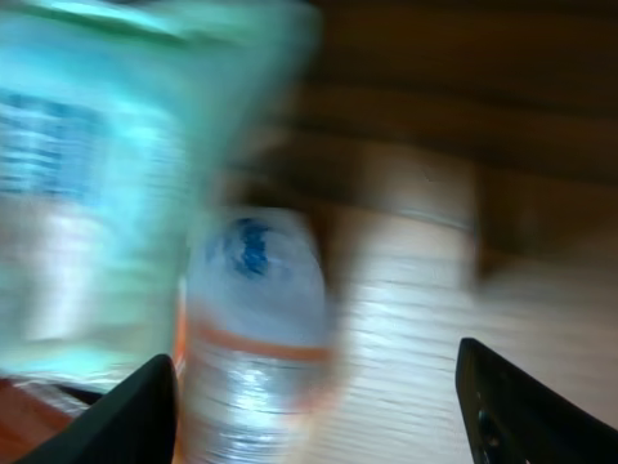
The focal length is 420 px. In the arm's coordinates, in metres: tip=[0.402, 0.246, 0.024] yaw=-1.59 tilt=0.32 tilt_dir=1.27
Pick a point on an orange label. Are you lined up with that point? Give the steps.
Orange label: at (263, 347)
Where the gripper would land: (316, 358)
Gap right in the picture ≈ -0.011 m
Gap up in the picture ≈ 0.006 m
Picture right, in the arm's axes = (cos(yaw), sin(yaw)) = (cos(-1.59), sin(-1.59)) = (-0.019, -1.000)
Picture up, in the arm's axes = (-sin(yaw), cos(yaw)) = (1.000, -0.019)
Move = gap right × picture right + gap up × picture up = -0.011 × (-0.019, -1.000) + 0.006 × (1.000, -0.019) = (0.006, 0.011) m
New position = tip + move = (0.402, 0.246) + (0.006, 0.011) = (0.408, 0.257) m
Distance to move = √(0.006² + 0.011²) = 0.013 m
Lined up (within 0.02 m)? 0.013 < 0.02, so yes
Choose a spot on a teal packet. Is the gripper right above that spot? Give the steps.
Teal packet: at (66, 168)
Where the gripper would land: (316, 358)
Gap right in the picture ≈ -0.069 m
Gap up in the picture ≈ 0.044 m
Picture right, in the arm's axes = (cos(yaw), sin(yaw)) = (cos(-1.59), sin(-1.59)) = (-0.019, -1.000)
Picture up, in the arm's axes = (-sin(yaw), cos(yaw)) = (1.000, -0.019)
Move = gap right × picture right + gap up × picture up = -0.069 × (-0.019, -1.000) + 0.044 × (1.000, -0.019) = (0.045, 0.068) m
New position = tip + move = (0.402, 0.246) + (0.045, 0.068) = (0.447, 0.314) m
Distance to move = √(0.045² + 0.068²) = 0.082 m
Lined up (within 0.02 m)? 0.082 ≥ 0.02, so no
